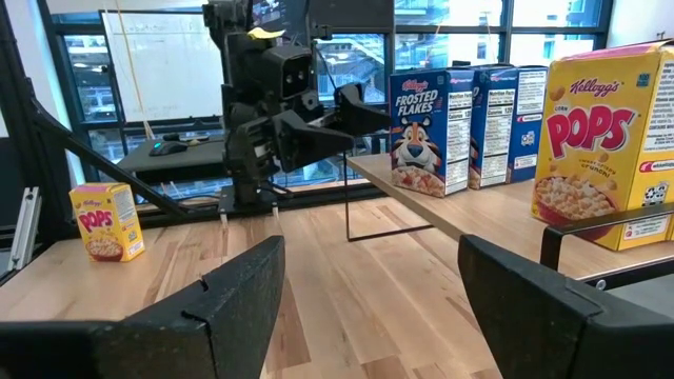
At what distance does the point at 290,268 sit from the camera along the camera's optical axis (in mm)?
510

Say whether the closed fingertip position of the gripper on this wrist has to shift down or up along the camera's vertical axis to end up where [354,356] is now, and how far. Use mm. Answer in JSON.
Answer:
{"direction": "down", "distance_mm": 147}

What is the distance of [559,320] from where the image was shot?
63 millimetres

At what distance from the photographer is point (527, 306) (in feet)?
0.24

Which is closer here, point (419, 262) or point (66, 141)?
point (419, 262)

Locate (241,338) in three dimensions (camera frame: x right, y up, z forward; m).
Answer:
(-0.022, -0.032, 0.073)

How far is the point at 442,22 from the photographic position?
11.589 ft

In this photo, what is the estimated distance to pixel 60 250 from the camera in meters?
0.61

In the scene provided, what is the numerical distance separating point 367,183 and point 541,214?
588 millimetres

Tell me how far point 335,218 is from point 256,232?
6.27 inches

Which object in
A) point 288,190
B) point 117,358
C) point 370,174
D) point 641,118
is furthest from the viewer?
point 288,190

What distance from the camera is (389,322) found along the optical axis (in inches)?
15.17

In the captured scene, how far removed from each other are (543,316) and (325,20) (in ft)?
12.13

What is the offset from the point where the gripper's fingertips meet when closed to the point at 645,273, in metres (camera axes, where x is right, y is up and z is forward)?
(0.166, -0.030, 0.089)

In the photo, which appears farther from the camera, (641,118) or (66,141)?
(66,141)

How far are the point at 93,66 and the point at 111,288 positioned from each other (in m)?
3.37

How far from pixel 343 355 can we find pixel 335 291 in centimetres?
11.4

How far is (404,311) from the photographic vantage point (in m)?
0.41

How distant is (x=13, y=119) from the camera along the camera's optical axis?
22.43 inches

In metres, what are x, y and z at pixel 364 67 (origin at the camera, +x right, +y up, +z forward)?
(0.220, 1.261, 3.511)

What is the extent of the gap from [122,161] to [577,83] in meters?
1.19

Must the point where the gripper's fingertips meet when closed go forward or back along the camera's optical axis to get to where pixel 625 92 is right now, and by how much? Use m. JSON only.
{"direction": "forward", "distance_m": 0.092}

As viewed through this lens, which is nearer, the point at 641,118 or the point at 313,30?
the point at 641,118

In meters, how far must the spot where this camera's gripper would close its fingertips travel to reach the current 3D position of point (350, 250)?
0.46

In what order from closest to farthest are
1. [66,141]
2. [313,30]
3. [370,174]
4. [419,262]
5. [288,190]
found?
[370,174] → [419,262] → [66,141] → [288,190] → [313,30]

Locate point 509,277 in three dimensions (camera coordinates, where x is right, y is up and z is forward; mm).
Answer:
(38, -20, 78)

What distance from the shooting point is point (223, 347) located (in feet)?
0.21
